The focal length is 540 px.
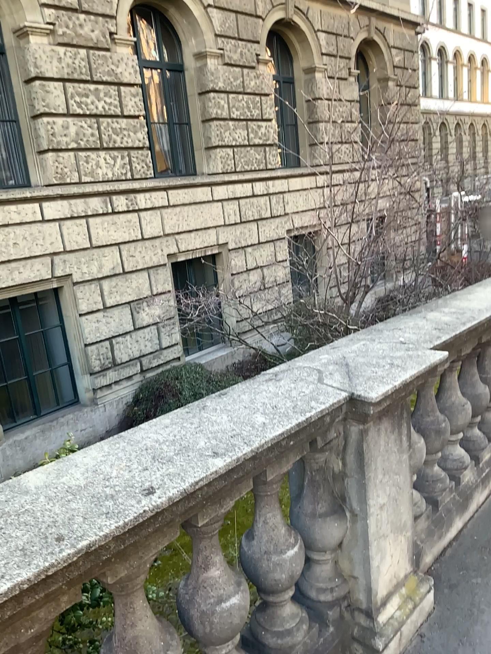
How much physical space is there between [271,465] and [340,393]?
277 millimetres

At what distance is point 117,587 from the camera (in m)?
1.22

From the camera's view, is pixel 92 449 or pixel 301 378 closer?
pixel 92 449

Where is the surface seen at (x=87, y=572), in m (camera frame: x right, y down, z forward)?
(-0.30, 0.49, 1.04)

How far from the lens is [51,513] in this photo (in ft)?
3.28

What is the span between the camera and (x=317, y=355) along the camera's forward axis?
186 centimetres

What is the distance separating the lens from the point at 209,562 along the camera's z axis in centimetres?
143

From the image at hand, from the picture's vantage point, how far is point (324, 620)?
5.89ft

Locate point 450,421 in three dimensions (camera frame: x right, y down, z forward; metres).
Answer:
(0.98, 0.49, 2.59)

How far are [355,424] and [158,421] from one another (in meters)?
0.64

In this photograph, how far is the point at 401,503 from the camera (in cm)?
197

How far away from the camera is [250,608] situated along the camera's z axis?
5.44 ft

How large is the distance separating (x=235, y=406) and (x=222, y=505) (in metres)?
0.26

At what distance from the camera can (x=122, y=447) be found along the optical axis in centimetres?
127

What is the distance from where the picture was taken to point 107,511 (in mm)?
1011

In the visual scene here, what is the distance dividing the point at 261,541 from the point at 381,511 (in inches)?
18.8

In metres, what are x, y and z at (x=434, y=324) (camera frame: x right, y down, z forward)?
(0.77, 0.02, 2.20)

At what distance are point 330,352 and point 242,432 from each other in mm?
654

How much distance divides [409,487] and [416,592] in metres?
0.41
